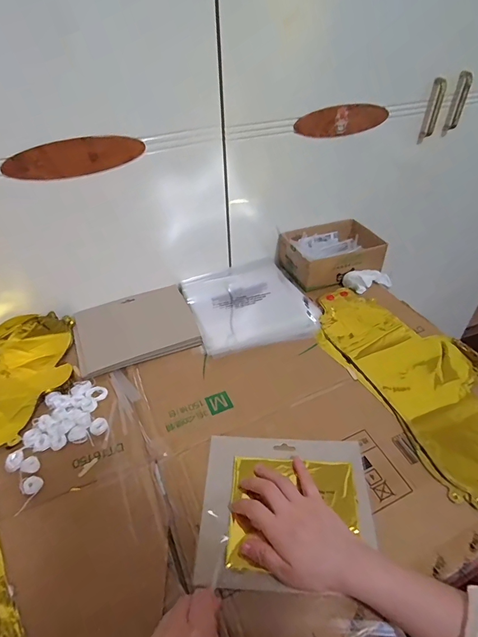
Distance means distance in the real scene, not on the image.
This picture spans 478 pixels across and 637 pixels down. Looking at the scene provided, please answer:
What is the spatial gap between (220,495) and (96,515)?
142mm

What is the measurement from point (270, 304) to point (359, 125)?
0.366 meters

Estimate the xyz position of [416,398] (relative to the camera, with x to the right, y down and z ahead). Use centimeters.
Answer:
(25.6, 11.5, 52.1)

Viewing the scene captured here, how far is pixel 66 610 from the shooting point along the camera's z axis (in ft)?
1.155

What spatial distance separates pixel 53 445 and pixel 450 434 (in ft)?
1.703

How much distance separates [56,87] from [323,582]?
79.3 cm

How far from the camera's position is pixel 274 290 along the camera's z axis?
708 mm

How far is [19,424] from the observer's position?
1.626ft

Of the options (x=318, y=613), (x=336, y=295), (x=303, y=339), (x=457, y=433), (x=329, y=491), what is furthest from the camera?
(x=336, y=295)

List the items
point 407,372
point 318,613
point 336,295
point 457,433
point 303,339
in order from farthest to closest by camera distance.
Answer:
point 336,295, point 303,339, point 407,372, point 457,433, point 318,613

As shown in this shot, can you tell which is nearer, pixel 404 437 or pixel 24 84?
pixel 404 437

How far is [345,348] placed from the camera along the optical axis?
23.55 inches

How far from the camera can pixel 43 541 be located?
1.292 ft

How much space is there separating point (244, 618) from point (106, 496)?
19.7cm

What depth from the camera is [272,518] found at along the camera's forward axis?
38.1 centimetres

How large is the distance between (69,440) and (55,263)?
1.039 ft

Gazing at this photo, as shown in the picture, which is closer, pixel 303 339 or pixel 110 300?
pixel 303 339

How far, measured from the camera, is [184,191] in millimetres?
667

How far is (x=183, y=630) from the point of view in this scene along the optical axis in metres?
0.290

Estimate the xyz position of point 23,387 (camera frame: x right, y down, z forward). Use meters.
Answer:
(-0.323, 0.104, 0.549)

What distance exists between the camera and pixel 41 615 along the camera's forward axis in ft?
1.141

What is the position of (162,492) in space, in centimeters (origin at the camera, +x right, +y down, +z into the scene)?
(-9.1, 20.7, 43.4)

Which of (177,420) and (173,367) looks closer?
(177,420)
